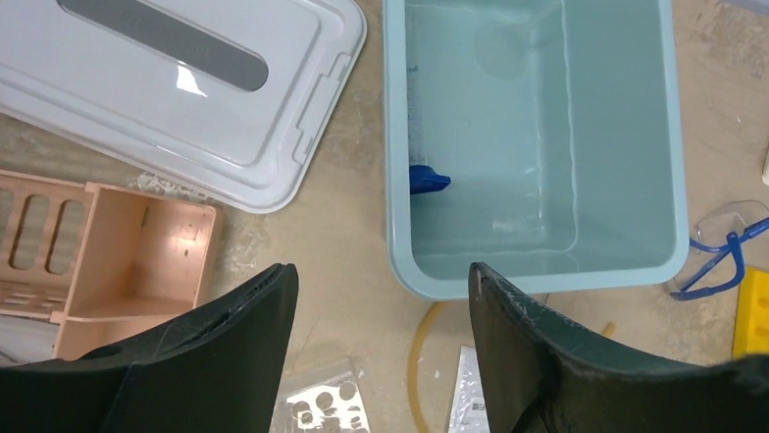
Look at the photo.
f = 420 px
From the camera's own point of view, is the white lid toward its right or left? left
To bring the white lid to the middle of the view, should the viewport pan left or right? left
